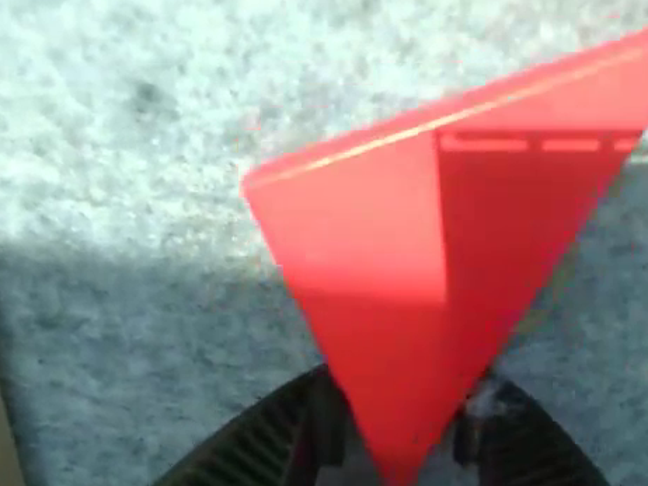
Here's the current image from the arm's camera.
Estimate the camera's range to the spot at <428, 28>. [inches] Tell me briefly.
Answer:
Close to 3.5 in.
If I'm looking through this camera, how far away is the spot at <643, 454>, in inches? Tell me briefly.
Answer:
It's 4.6 in away.
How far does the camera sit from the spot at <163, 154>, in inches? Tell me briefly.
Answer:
Close to 4.0 in.
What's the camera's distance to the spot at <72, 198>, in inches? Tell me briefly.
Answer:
That's 4.2 in.
